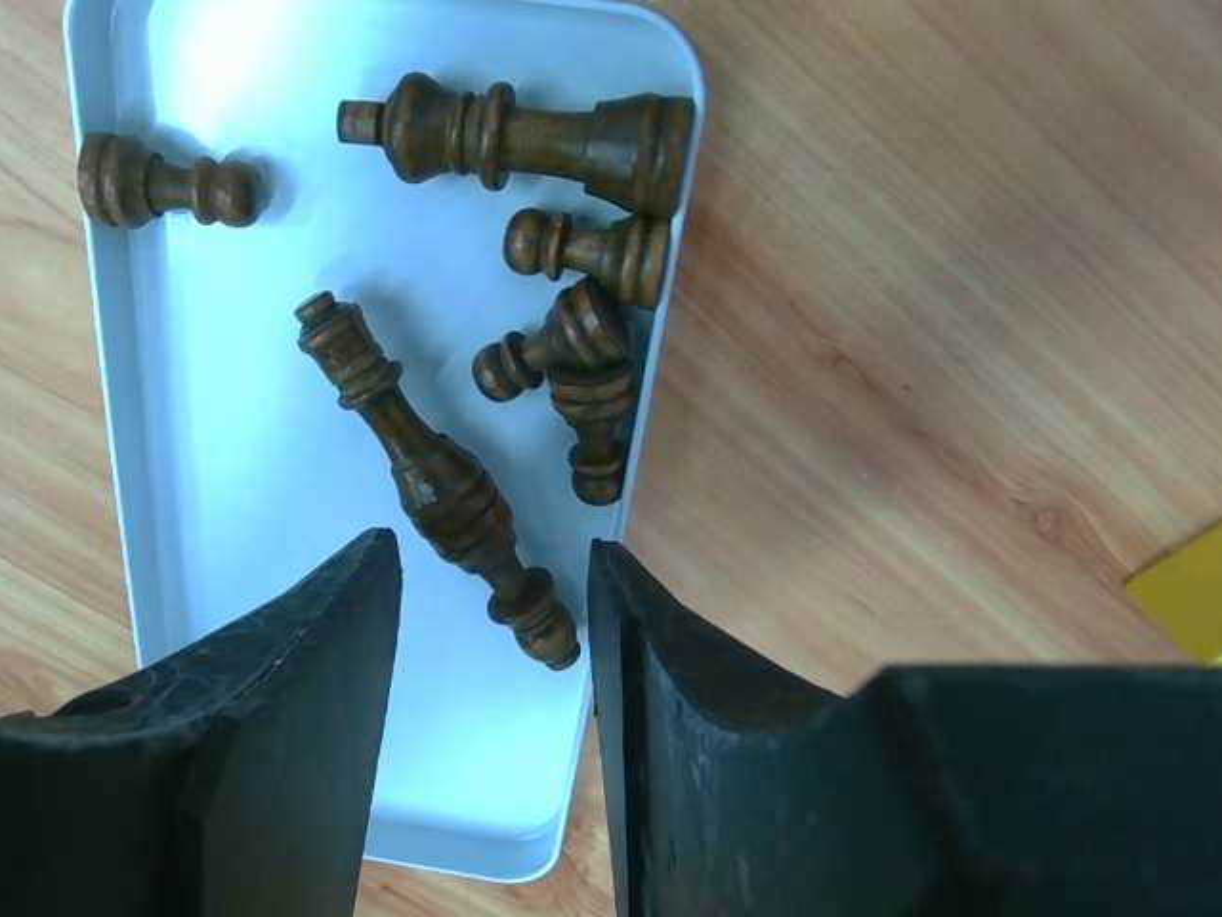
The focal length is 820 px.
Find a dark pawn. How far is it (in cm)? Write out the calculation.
Pixel: (134, 186)
Edge pixels: (77, 173), (258, 206)
Size in pixels = sqrt((258 - 77)^2 + (206 - 173)^2) = 184 px
Physical size: about 2.9 cm
Distance from the camera = focal length * physical size / size in pixels = 820 * 2.9 / 184 = 12.9 cm
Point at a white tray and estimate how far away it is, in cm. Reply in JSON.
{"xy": [252, 472], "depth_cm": 17.1}
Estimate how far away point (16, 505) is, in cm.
18.2
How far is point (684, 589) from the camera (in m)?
0.172
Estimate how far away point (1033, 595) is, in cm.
16.4
